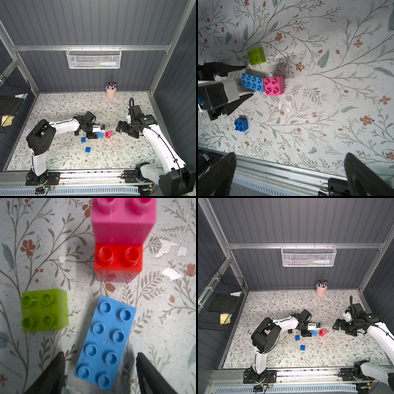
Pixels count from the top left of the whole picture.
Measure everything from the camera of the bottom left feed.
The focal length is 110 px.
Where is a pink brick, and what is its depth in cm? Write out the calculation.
Position in the image: (123, 223)
Endpoints: (91, 221), (155, 221)
Span in pixels = 155 - 91 = 64 px
True span ≈ 3.1 cm
Distance = focal length · true span / span in pixels = 110 · 3.1 / 64 = 5.3 cm
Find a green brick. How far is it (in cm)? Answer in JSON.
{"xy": [44, 311], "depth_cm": 9.0}
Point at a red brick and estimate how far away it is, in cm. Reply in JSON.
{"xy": [118, 257], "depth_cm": 7.1}
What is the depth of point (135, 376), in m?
0.084
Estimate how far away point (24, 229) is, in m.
0.116
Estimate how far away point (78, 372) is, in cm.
8.2
